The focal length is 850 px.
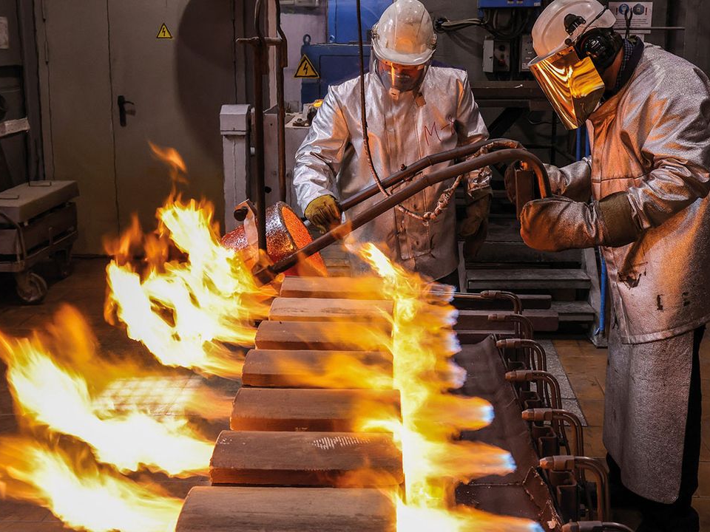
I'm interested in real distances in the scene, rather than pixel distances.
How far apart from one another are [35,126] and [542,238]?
5725 mm

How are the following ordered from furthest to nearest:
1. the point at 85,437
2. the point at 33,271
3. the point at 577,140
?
1. the point at 33,271
2. the point at 577,140
3. the point at 85,437

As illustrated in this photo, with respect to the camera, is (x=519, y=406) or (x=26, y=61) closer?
(x=519, y=406)

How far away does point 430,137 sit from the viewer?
346cm

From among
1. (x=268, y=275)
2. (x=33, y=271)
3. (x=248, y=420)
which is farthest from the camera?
(x=33, y=271)

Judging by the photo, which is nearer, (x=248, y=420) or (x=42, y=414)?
(x=248, y=420)

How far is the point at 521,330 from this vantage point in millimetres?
2457

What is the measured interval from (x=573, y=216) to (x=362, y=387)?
29.8 inches

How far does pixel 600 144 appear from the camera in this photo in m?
2.49

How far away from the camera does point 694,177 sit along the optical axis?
2.18 metres

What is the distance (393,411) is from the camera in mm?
1790

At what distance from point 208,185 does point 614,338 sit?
195 inches

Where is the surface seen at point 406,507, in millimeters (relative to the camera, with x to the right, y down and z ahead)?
(102, 477, 1673)

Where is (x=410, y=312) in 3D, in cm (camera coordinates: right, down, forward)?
(16, 14, 250)

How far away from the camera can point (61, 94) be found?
6957 mm

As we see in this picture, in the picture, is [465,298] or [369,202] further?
[369,202]

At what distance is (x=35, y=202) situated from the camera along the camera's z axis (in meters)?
5.78

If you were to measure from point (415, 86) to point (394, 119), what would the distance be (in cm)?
17

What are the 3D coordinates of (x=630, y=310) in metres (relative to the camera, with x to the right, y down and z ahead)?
(0.82, 0.13, 2.51)

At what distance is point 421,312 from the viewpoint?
2.51 meters

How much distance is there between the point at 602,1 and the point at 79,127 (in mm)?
4235

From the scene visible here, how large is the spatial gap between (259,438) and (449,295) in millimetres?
1094

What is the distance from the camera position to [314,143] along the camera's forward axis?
11.4 feet
